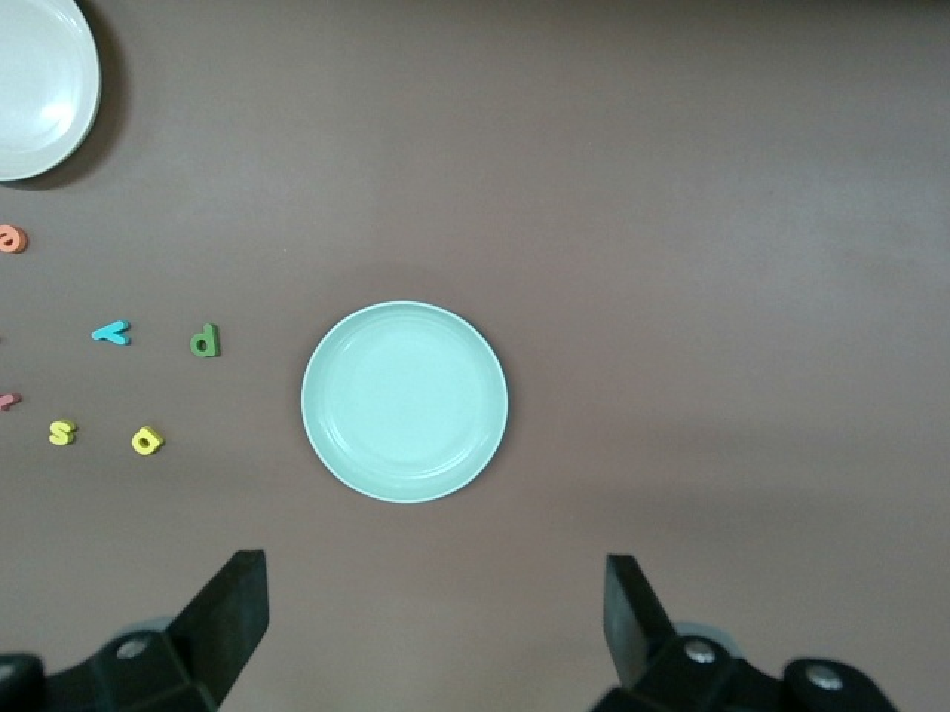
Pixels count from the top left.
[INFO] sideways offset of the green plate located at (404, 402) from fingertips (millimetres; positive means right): -59
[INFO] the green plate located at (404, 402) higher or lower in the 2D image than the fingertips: higher
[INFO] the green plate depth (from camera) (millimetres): 573
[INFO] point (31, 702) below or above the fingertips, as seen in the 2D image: below
